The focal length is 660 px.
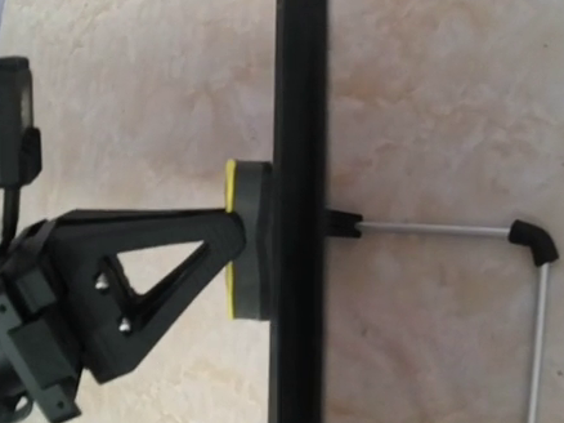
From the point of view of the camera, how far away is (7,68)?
9.62 inches

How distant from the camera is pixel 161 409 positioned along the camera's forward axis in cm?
46.1

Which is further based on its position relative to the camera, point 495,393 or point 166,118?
point 166,118

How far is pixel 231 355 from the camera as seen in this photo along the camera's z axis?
0.417m

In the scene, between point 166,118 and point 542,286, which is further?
point 166,118

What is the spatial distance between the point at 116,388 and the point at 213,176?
0.194m

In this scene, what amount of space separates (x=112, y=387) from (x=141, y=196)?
154mm

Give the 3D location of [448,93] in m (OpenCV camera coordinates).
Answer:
(0.084, -0.060, 0.325)

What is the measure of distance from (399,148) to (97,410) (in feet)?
1.113

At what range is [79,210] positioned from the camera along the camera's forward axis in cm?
29.7

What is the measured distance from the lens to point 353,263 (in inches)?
14.07

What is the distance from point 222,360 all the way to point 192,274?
0.519ft

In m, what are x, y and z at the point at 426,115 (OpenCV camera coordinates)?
(0.075, -0.049, 0.333)

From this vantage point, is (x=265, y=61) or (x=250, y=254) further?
(x=265, y=61)

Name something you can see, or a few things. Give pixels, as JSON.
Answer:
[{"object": "wire stand", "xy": [536, 342]}]

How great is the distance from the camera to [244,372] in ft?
1.339

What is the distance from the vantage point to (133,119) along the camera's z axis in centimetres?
50.8

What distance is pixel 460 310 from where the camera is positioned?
0.313 meters
